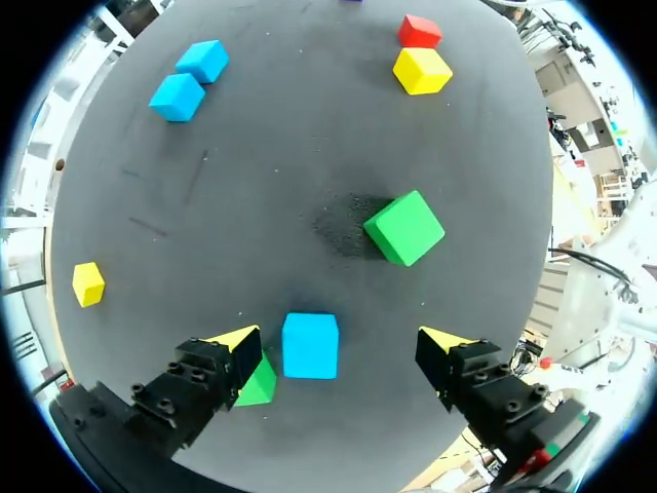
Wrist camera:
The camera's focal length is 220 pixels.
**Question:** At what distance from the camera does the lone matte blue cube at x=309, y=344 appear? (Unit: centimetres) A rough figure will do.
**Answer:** ~10 cm

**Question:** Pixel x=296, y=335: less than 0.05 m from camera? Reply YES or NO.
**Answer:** NO

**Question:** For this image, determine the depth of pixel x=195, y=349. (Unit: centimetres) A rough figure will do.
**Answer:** ~6 cm

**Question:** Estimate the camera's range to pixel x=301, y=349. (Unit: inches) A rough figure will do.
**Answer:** ~4 in

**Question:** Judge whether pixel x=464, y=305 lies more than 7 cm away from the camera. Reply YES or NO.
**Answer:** YES

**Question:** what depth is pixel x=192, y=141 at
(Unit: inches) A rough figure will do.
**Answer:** ~5 in

